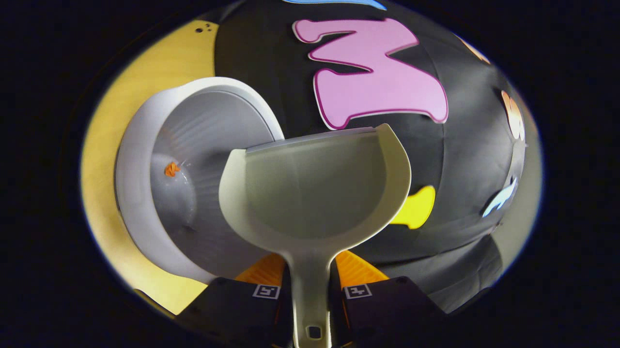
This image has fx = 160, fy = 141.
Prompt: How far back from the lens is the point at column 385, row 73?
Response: 20.3 cm.

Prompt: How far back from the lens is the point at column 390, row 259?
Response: 44.4 cm.

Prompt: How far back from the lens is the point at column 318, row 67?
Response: 23.0 cm.

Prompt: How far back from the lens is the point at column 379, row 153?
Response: 15.9 cm.

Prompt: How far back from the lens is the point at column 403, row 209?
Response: 32.0 cm.

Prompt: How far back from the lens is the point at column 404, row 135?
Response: 25.5 cm.

